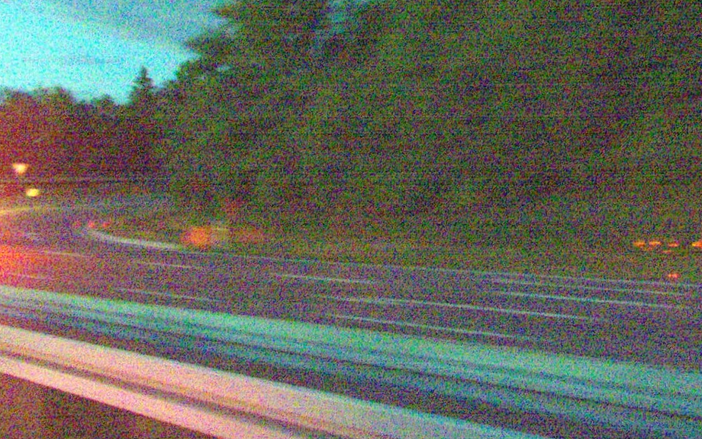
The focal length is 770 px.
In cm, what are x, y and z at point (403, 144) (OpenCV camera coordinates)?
(193, -263, 2803)

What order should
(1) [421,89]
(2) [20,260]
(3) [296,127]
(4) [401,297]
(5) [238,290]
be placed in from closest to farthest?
(4) [401,297], (5) [238,290], (2) [20,260], (1) [421,89], (3) [296,127]

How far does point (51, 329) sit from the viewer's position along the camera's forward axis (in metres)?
9.95

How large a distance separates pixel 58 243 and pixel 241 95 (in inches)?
466

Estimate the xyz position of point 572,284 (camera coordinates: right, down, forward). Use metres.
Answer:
(4.18, 1.18, 14.40)

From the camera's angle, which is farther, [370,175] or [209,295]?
[370,175]

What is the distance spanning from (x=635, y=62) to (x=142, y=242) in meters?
18.4

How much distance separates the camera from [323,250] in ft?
88.0

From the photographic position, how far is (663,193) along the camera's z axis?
2065 centimetres

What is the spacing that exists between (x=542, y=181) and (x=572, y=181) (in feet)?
3.14

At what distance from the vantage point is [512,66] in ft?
75.3

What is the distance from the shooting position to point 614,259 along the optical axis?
63.5 feet

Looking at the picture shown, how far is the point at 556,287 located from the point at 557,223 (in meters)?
8.28

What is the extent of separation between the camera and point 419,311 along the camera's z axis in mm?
10773

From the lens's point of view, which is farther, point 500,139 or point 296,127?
point 296,127

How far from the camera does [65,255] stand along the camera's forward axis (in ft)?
79.9

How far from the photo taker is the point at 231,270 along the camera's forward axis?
18.5m

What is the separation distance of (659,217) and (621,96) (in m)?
4.39

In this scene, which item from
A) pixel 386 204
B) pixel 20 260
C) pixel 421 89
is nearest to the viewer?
pixel 20 260

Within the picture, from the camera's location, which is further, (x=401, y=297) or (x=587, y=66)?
(x=587, y=66)

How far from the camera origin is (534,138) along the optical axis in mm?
23697

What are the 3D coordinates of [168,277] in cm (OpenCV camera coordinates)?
(-399, 123, 1708)

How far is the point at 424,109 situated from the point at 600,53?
19.1 ft
